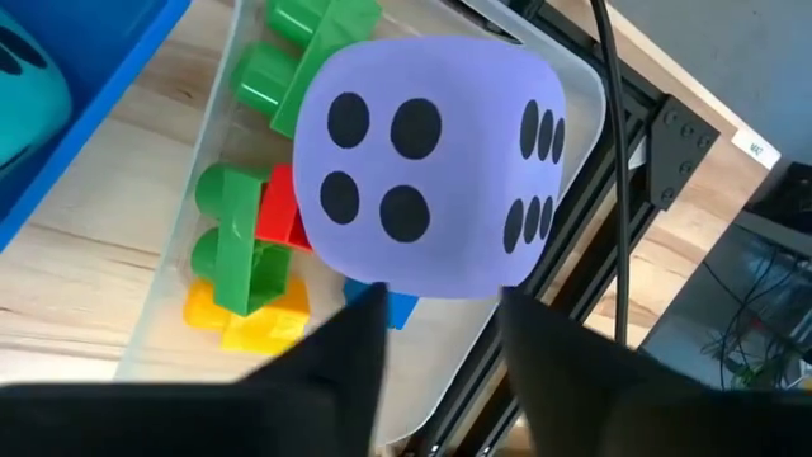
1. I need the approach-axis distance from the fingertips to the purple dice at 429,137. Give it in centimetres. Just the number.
2.0
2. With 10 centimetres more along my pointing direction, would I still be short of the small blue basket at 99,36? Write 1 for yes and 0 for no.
0
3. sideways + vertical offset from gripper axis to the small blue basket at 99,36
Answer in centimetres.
left: 13.3 / up: 7.1
